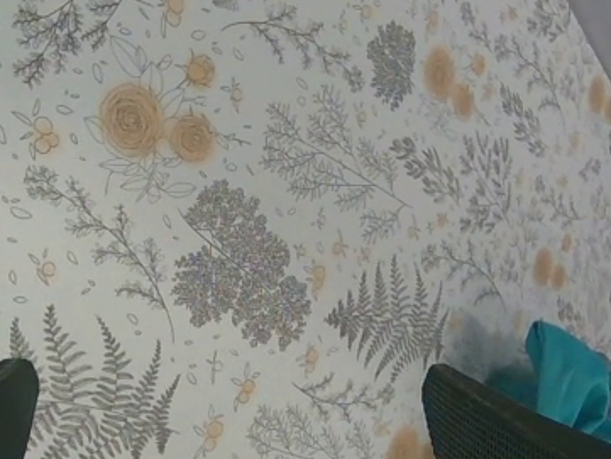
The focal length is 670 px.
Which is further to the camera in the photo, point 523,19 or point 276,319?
point 523,19

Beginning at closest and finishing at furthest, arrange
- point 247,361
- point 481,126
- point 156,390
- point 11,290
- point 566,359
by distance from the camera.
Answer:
point 11,290 → point 156,390 → point 247,361 → point 566,359 → point 481,126

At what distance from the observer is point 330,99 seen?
0.470 m

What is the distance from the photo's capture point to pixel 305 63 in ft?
1.477

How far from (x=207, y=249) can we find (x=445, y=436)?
0.926 ft

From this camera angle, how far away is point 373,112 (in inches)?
19.78

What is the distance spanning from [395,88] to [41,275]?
305 millimetres

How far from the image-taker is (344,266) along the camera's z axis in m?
0.491

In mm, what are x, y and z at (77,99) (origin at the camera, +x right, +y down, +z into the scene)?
(-117, -67, 336)

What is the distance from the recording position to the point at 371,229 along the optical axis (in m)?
0.510

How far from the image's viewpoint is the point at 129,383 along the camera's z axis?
36.6 cm

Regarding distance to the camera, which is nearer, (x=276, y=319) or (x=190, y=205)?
(x=190, y=205)

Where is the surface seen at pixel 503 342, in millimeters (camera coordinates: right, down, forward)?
(192, 112, 665)

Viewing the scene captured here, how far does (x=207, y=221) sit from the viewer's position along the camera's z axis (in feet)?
1.311

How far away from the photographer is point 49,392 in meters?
0.331

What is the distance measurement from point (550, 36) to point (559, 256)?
0.222m

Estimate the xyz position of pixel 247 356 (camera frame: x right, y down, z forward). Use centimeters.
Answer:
(-3.8, 8.3, 42.9)

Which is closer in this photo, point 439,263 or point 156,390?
point 156,390

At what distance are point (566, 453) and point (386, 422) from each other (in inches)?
18.44

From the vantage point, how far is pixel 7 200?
312 mm

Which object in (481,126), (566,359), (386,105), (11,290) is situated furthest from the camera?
(481,126)

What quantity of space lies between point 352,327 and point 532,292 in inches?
10.84

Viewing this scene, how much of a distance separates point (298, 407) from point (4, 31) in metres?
0.305
